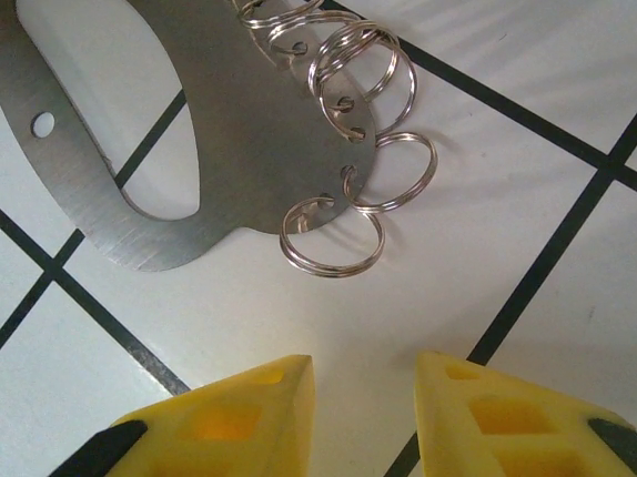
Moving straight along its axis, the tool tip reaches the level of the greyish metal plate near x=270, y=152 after 3.8 centimeters.
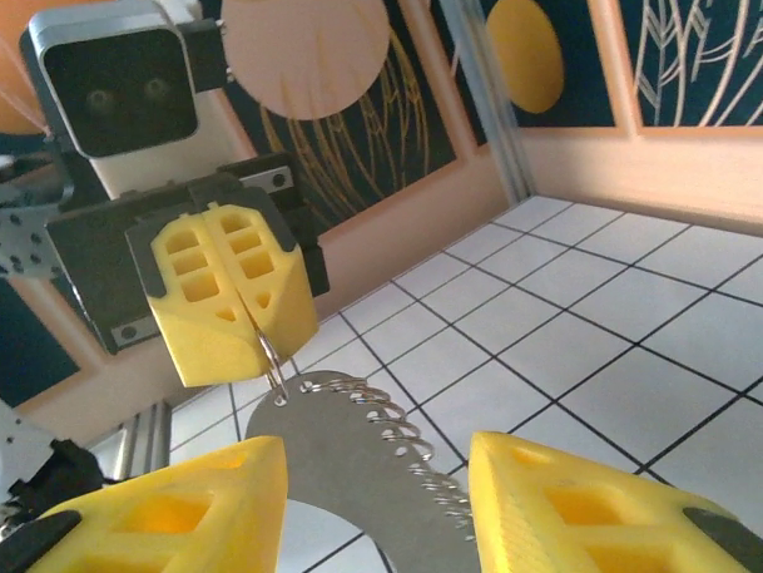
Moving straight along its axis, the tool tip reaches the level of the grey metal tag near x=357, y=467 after 4.4 centimeters.
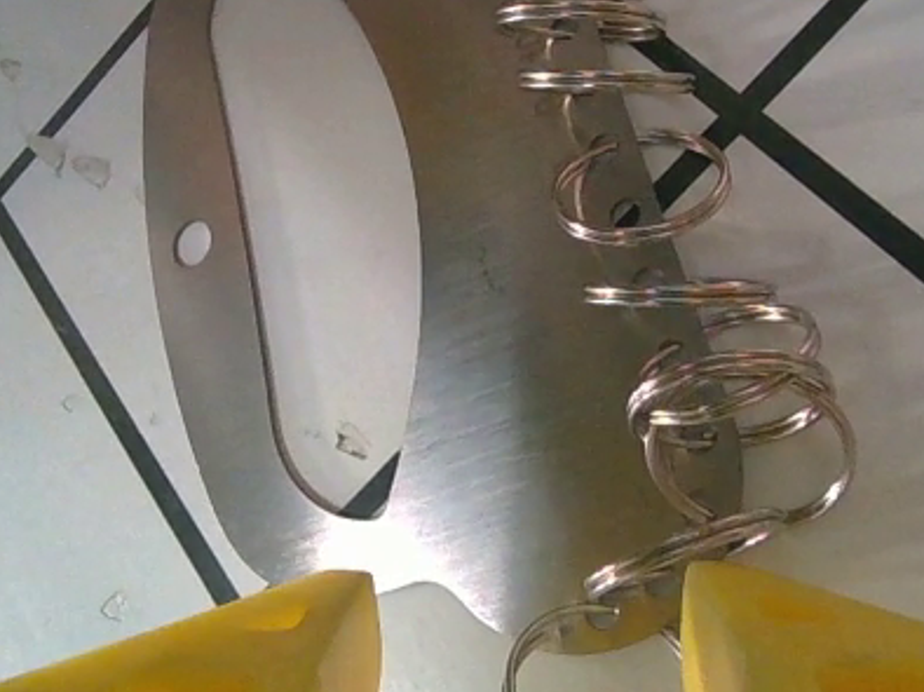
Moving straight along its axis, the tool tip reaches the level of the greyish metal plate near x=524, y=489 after 2.8 centimeters.
